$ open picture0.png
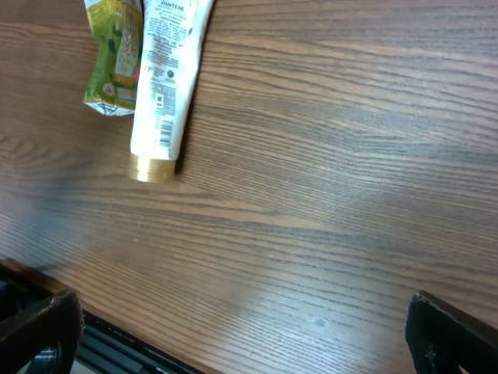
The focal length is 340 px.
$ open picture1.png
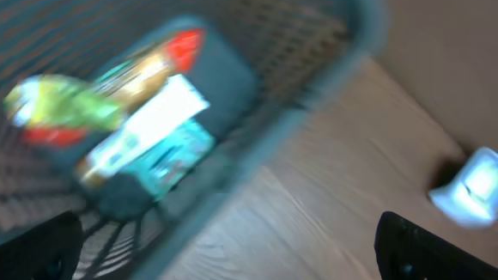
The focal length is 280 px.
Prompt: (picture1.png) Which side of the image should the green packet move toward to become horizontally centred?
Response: right

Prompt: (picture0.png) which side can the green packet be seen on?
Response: left

